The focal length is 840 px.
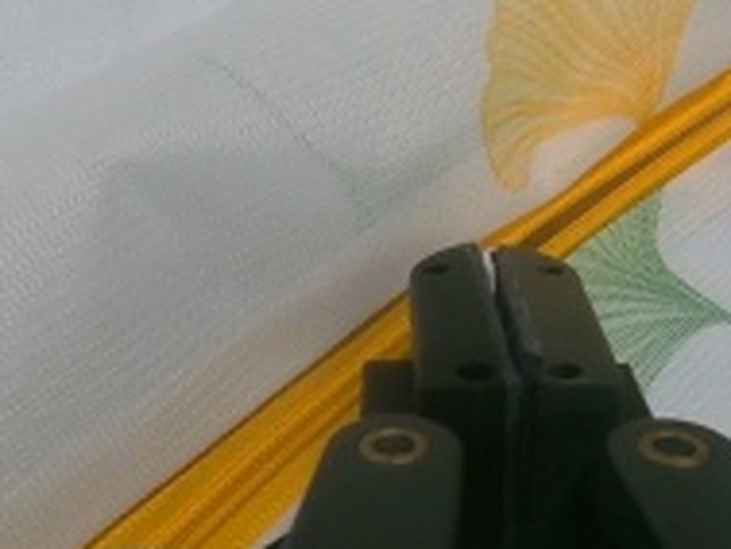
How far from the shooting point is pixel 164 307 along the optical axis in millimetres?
108

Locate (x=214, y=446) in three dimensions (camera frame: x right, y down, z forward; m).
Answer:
(-0.018, 0.021, 0.100)

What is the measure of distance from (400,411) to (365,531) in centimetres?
2.6

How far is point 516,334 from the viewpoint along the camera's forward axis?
0.087 meters

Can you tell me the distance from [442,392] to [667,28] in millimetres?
97

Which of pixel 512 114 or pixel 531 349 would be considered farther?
pixel 512 114

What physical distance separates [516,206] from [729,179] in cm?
4.1

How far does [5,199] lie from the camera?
0.111 metres

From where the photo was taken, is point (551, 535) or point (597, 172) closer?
point (551, 535)

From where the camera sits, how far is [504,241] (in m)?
0.127

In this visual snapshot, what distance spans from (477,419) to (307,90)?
0.212 ft

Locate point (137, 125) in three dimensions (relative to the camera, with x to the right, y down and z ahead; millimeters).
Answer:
(-30, -20, 118)

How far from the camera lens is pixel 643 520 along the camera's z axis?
0.204 feet

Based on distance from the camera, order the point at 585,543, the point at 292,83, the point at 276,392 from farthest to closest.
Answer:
1. the point at 292,83
2. the point at 276,392
3. the point at 585,543

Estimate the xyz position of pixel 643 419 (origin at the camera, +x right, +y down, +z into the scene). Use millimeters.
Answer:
(26, 13, 74)

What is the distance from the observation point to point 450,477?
6.7cm

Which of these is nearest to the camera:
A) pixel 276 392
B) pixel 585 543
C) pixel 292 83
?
pixel 585 543

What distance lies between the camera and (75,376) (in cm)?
10.0

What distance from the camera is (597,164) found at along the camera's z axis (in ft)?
0.454

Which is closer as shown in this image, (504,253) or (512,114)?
(504,253)

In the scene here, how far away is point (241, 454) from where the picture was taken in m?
0.099

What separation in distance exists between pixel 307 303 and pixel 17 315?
0.035 meters

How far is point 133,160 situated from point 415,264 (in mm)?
40
